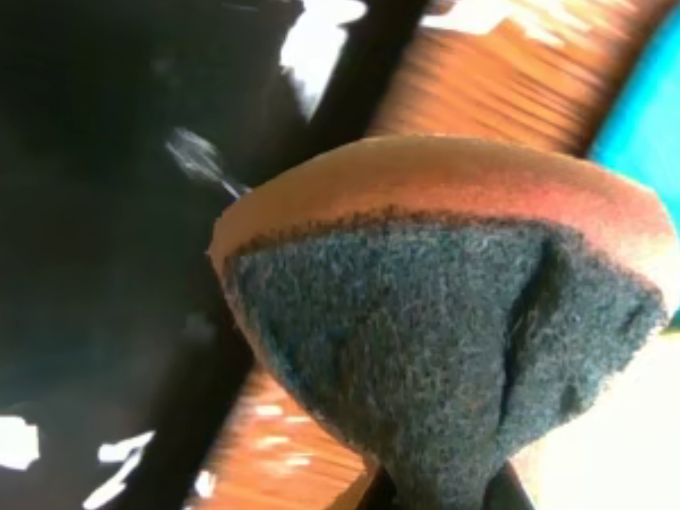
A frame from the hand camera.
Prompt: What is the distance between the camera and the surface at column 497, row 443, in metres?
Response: 0.076 metres

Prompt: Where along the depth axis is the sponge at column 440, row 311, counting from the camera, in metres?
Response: 0.069 metres

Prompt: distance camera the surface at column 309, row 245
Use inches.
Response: 2.7 inches

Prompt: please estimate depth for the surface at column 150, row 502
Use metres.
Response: 0.238 metres

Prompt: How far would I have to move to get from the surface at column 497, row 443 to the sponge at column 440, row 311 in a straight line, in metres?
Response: 0.017 metres

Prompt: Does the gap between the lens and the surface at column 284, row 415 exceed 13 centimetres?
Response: yep

